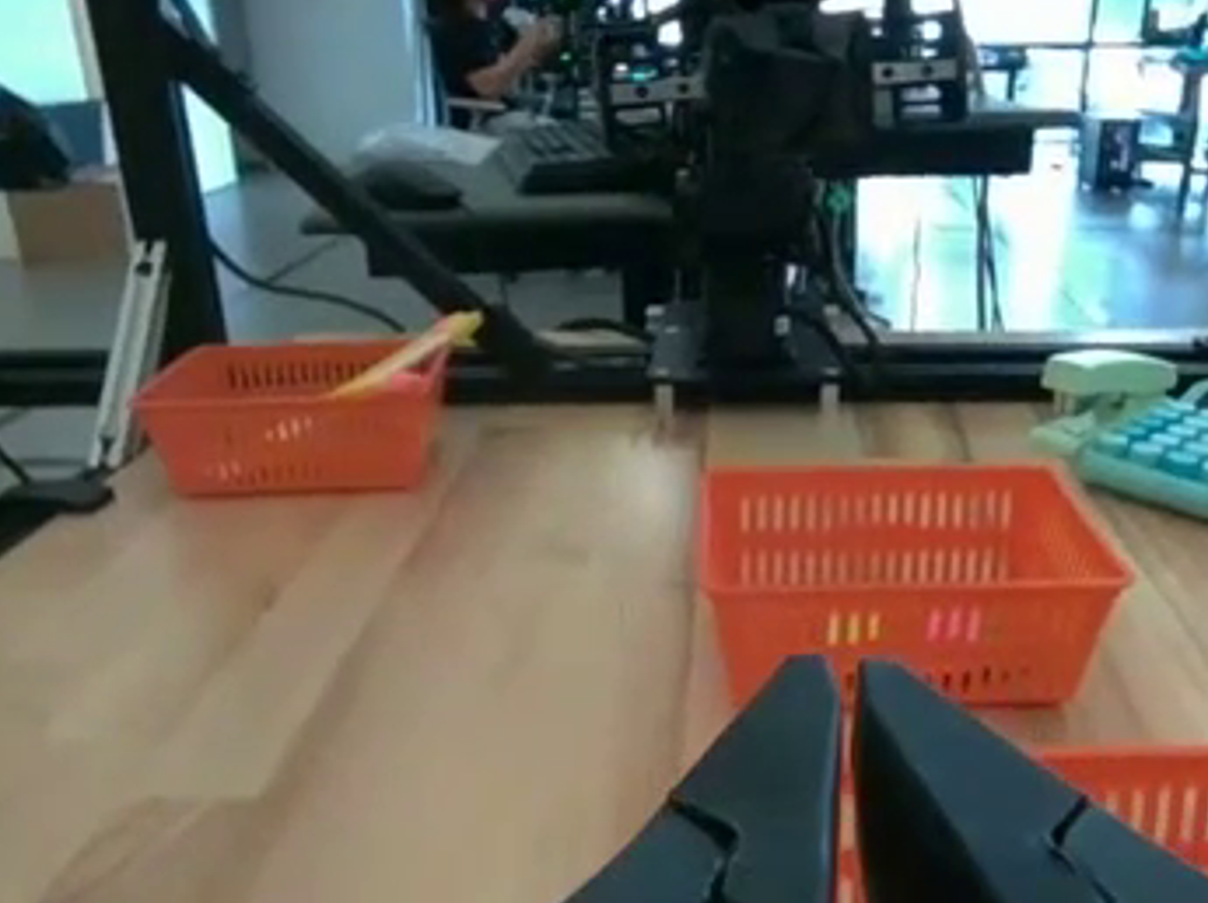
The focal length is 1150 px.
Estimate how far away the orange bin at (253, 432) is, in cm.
58.1
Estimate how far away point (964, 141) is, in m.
0.604
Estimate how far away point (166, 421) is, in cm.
58.3
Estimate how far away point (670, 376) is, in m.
0.729
